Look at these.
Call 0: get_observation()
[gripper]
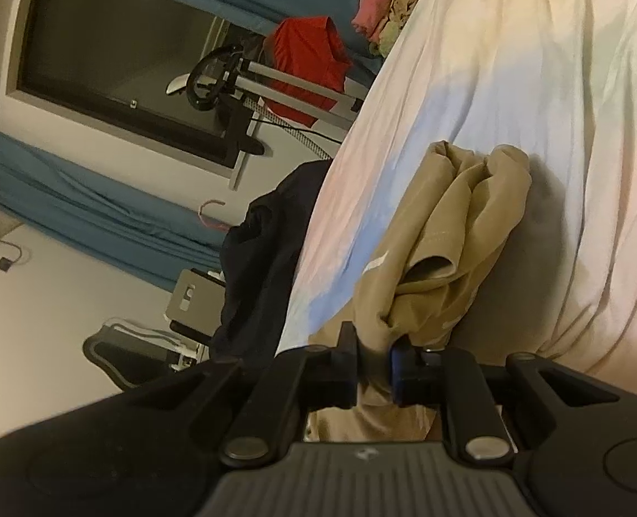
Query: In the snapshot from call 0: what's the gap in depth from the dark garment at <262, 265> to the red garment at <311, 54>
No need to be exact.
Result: roughly 50 cm
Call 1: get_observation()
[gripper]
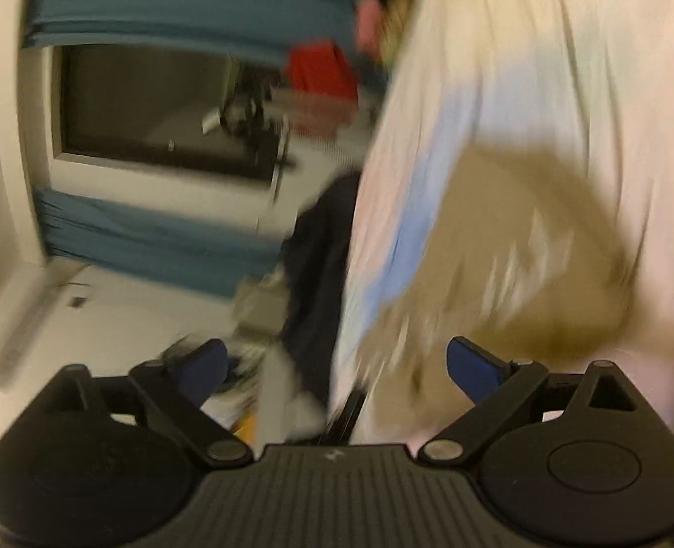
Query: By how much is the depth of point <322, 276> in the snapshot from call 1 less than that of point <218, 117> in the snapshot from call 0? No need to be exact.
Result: 119 cm
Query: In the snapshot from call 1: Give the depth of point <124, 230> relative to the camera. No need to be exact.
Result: roughly 207 cm
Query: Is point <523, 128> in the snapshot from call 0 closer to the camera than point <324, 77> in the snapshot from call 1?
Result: yes
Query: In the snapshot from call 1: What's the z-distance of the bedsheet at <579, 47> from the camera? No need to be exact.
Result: roughly 20 cm
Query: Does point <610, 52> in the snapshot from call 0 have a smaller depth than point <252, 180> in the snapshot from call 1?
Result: yes
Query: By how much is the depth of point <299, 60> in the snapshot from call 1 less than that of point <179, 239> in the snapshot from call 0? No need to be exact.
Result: 102 cm
